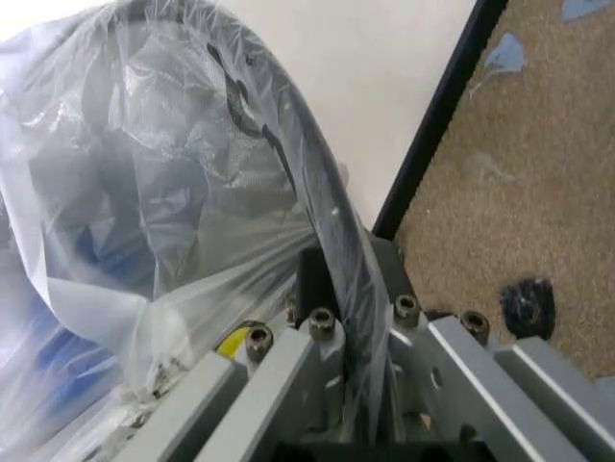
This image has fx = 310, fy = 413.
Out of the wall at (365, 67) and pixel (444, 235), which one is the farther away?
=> The more distant is pixel (444, 235).
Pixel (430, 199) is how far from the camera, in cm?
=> About 50.8 cm from the camera.
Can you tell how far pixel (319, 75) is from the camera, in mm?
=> Around 388 mm.
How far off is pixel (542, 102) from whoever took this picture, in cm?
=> The depth is 39.8 cm.
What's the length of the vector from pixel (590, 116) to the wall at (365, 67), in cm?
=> That's roughly 26.3 cm.
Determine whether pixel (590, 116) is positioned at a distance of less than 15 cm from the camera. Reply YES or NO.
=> NO.
